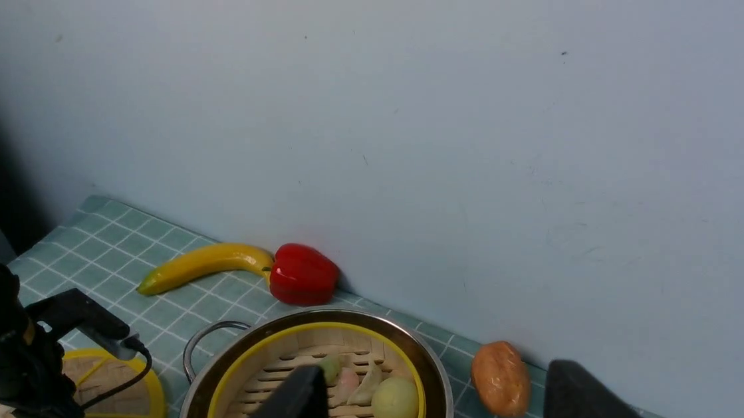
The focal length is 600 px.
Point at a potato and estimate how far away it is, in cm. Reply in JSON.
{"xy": [500, 373], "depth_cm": 67.4}
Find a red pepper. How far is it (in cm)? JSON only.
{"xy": [305, 273], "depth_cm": 79.9}
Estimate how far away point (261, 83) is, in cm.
67.2
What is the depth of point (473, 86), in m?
0.545
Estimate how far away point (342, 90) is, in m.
0.621
